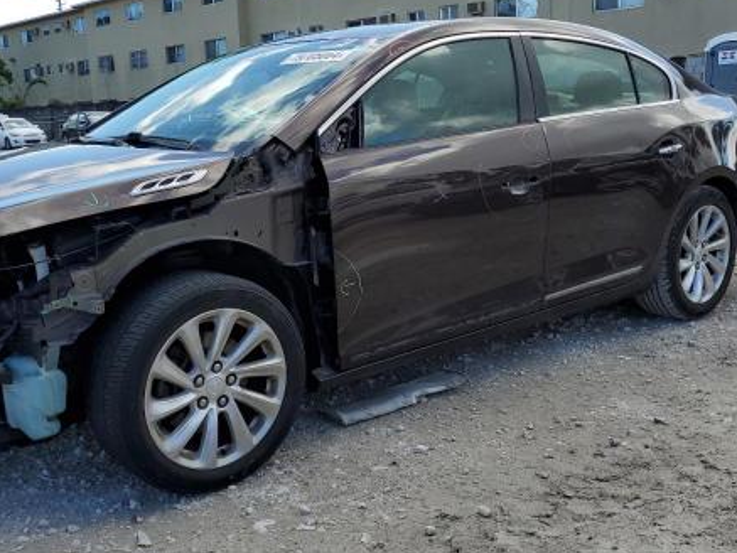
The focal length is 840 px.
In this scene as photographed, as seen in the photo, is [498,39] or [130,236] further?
[498,39]

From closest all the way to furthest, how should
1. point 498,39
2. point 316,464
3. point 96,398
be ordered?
point 96,398 < point 316,464 < point 498,39

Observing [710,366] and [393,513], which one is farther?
[710,366]

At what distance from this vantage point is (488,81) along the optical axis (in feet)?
12.7

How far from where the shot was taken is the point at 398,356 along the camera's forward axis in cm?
355

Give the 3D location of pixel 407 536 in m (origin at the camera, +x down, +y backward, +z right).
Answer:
(0.87, -2.81, 0.13)

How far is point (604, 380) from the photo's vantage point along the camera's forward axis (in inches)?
164

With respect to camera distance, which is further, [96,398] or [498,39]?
[498,39]

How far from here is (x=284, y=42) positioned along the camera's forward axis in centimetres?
418

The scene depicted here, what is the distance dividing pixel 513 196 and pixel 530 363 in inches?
40.5

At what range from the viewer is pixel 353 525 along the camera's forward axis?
2.89m

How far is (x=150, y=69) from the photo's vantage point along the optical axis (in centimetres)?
4177

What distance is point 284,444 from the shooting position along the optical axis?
3.49 meters

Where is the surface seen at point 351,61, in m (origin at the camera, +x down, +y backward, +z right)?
(-0.90, -3.51, -0.07)

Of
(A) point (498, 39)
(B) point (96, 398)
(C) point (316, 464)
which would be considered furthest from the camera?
(A) point (498, 39)

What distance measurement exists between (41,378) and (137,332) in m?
0.36

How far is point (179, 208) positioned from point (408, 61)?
1.25 m

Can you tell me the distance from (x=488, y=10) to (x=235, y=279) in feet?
92.0

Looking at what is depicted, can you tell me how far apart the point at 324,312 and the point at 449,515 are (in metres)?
0.92

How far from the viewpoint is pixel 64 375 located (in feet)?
9.24

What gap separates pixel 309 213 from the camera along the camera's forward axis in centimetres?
327

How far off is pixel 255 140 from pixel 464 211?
97 cm

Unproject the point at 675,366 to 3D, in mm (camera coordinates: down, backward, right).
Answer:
(455, -4321, 1544)
